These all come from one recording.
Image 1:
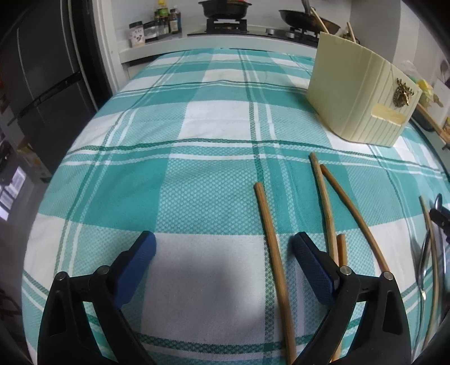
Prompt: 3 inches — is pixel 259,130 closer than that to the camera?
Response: No.

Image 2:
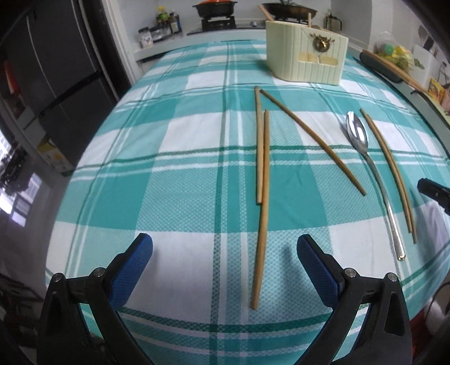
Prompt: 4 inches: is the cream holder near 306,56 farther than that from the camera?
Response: Yes.

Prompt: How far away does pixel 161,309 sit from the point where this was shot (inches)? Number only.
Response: 4.0

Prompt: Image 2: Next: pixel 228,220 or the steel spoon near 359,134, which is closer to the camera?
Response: pixel 228,220

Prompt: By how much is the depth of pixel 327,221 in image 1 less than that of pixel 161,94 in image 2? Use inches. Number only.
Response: 7.4

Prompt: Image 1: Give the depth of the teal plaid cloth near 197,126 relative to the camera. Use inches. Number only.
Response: 7.1

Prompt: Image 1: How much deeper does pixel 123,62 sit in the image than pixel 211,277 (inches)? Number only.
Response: 13.4

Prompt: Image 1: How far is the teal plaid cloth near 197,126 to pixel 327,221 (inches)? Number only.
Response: 6.2

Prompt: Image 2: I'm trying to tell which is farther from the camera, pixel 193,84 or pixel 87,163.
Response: pixel 193,84

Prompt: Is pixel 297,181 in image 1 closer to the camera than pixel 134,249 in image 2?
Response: No.

